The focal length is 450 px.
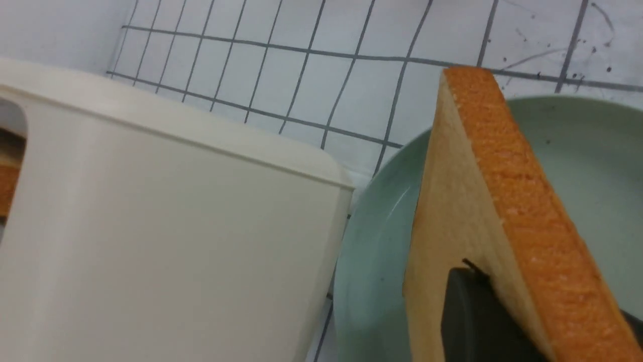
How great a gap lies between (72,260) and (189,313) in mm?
48

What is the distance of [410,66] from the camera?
26.6 cm

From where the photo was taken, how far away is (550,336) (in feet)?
0.232

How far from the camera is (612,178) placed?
7.30 inches

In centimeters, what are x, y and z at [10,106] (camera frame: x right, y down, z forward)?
(-9.7, -2.5, 14.1)

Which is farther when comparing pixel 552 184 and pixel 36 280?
pixel 552 184

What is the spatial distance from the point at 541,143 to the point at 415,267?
79 mm

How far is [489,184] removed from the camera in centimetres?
9.3

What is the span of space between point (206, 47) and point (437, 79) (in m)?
0.221

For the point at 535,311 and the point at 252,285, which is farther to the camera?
the point at 252,285

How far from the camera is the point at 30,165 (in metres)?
0.130

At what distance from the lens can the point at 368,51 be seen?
0.286m

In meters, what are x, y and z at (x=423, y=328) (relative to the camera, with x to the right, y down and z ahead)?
(0.039, 0.055, 0.177)

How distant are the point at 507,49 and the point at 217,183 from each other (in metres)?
0.167

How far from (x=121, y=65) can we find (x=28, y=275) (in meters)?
0.387

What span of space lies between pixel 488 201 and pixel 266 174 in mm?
103

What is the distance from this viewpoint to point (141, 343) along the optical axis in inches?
6.07

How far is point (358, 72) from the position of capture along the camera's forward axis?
11.32 inches

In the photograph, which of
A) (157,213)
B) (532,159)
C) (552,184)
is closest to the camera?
(532,159)

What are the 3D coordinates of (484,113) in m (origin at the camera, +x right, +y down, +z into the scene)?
(0.039, -0.018, 0.112)

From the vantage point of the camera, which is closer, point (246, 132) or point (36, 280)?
point (36, 280)

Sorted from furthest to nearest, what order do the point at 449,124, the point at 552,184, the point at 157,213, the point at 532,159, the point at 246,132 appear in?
the point at 552,184 → the point at 246,132 → the point at 157,213 → the point at 449,124 → the point at 532,159

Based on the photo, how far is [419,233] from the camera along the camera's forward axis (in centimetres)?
18.2
